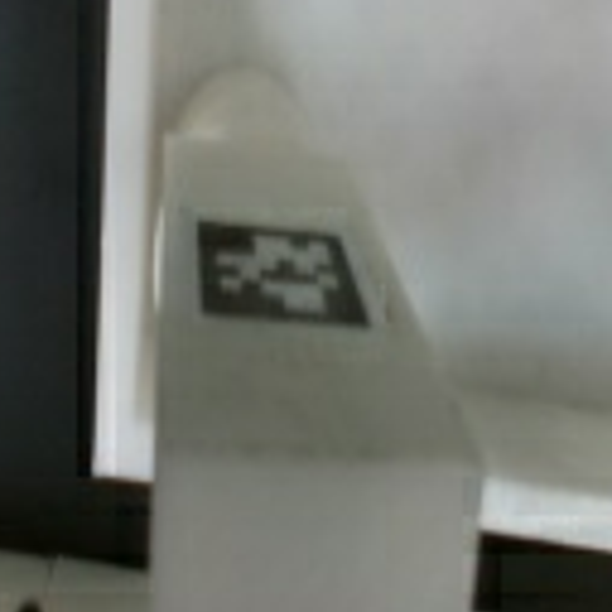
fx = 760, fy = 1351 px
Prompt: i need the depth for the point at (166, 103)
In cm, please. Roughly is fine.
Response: 16cm.

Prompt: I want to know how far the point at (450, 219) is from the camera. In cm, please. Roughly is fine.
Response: 17cm.

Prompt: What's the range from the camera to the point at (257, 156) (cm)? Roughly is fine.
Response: 13cm.

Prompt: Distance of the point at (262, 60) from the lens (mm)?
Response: 156mm.

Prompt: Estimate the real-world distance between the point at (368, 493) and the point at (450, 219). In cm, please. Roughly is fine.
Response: 10cm.

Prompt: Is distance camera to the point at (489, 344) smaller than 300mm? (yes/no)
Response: Yes.

